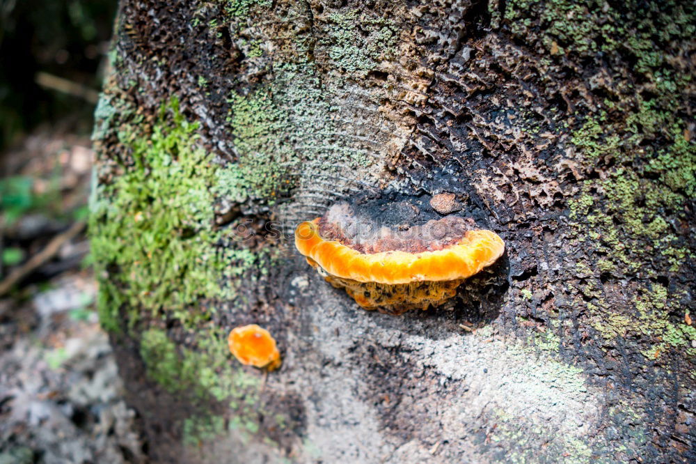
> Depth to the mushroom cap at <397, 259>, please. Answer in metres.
The camera sees the mushroom cap at <397, 259> at a depth of 0.235 m.
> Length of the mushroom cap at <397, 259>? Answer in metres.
In real life, the mushroom cap at <397, 259> is about 0.096 m long.
